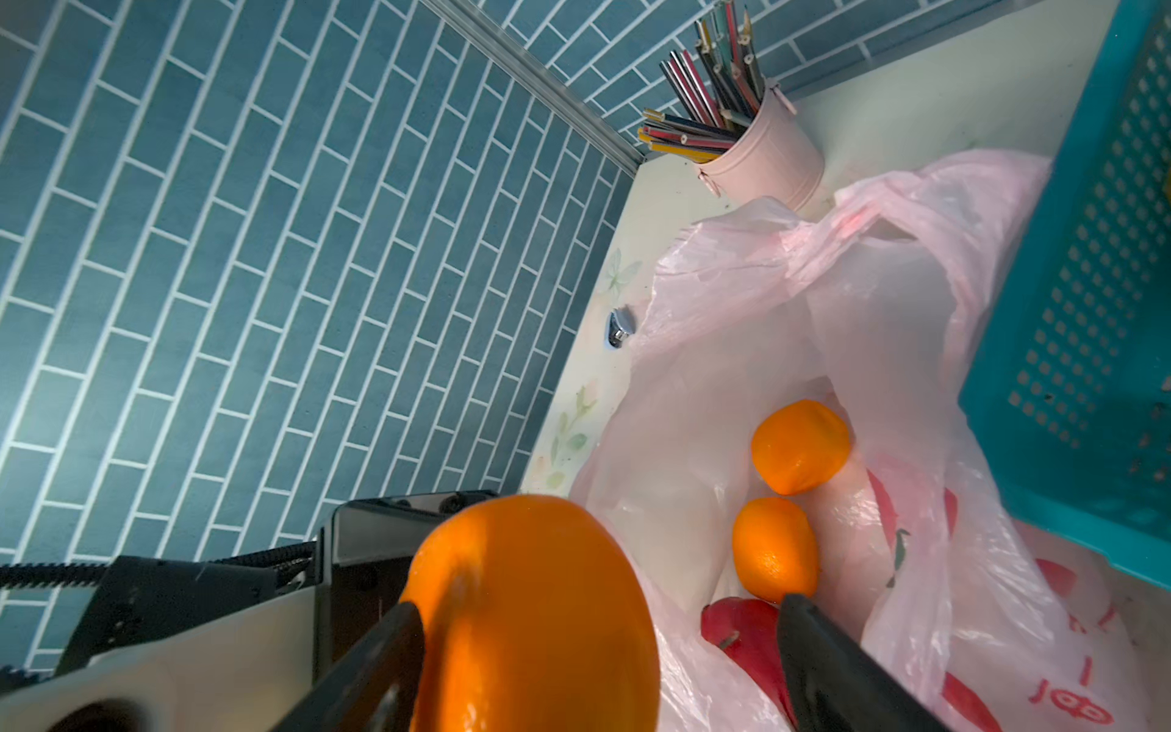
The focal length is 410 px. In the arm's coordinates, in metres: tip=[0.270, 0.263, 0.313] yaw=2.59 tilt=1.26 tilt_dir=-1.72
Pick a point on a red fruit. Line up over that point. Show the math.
Red fruit: pixel (738, 624)
Where the gripper would land: (876, 649)
Gap right in the image ≈ -0.107 m
Gap up in the image ≈ 0.022 m
Image right, in the arm's axes = (cos(yaw), sin(yaw)) = (cos(2.59), sin(2.59)) = (-0.852, 0.524)
Image up, in the arm's axes = (-sin(yaw), cos(yaw)) = (-0.524, -0.852)
Move = gap right · image right + gap up · image up = -0.107 · (-0.852, 0.524) + 0.022 · (-0.524, -0.852) = (0.080, -0.075) m
Goal = tip + move = (0.270, 0.263) + (0.080, -0.075) = (0.350, 0.188) m
Length of the move = √(0.080² + (-0.075)²) = 0.110 m
Lined up already (within 0.02 m)? 0.110 ≥ 0.02, so no
